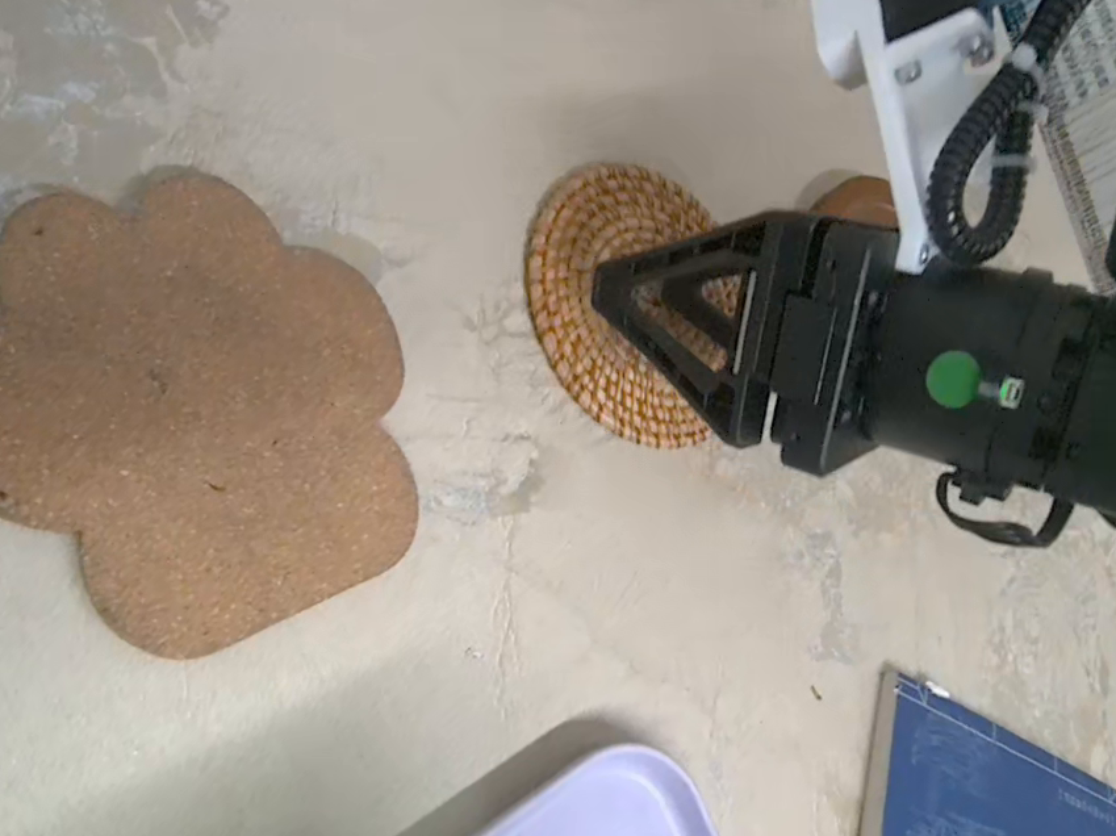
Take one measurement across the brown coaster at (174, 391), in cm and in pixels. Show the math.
Real size ≈ 10.4 cm
Edge pixels: (67, 531), (331, 256)
Apparent size = √((331 - 67)² + (531 - 256)²) = 381 px
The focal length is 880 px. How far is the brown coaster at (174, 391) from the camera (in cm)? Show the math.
Distance = focal length × real size / apparent size = 880 × 10.4 / 381 = 24.0 cm
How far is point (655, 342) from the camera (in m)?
0.293
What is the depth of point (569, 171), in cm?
33.9
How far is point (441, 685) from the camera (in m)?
0.277
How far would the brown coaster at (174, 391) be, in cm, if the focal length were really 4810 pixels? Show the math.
Distance = focal length × real size / apparent size = 4810 × 10.4 / 381 = 131.3 cm
